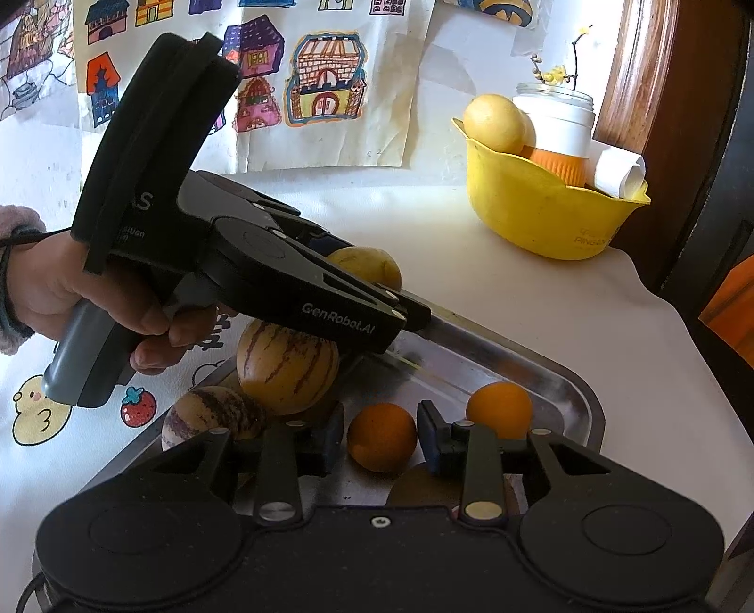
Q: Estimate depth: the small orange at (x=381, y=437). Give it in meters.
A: 0.13 m
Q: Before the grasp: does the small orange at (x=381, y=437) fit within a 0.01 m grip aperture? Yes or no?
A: no
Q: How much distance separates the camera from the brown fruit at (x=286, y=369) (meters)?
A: 0.15 m
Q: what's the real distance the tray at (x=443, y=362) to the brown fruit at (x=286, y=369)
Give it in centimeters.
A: 11 cm
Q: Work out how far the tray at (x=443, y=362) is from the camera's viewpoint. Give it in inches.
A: 9 in
